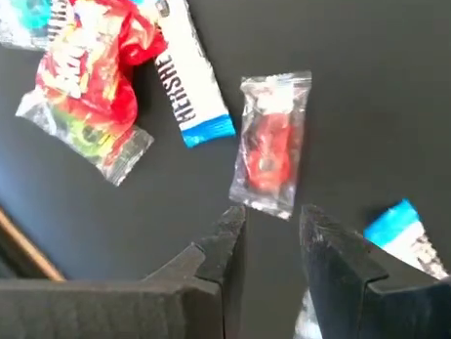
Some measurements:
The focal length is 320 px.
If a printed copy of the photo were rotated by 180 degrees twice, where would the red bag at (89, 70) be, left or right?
left
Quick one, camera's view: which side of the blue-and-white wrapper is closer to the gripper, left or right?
right
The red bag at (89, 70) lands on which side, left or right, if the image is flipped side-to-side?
right
